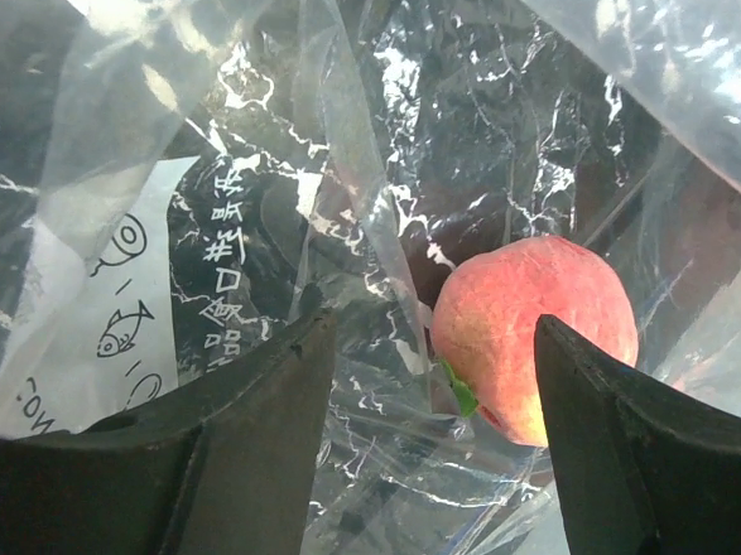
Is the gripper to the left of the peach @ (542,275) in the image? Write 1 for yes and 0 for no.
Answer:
1
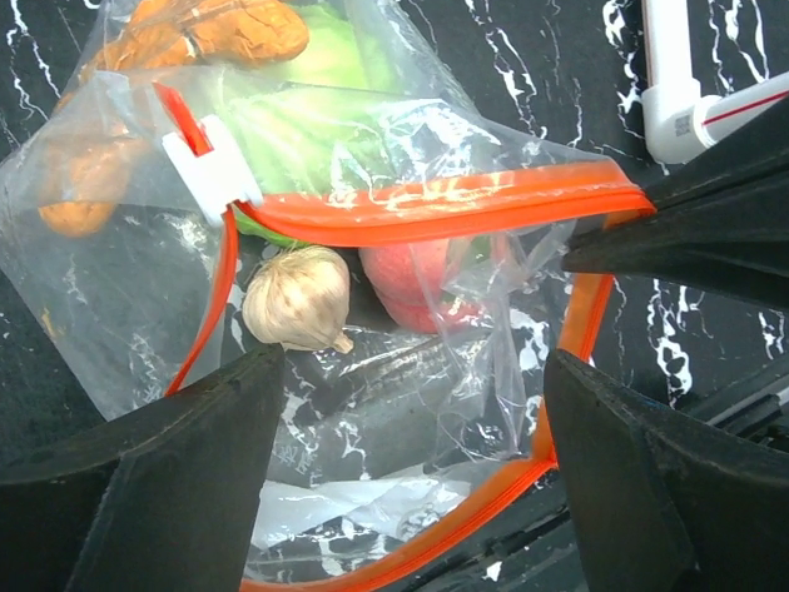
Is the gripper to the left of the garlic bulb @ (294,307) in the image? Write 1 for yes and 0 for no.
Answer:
0
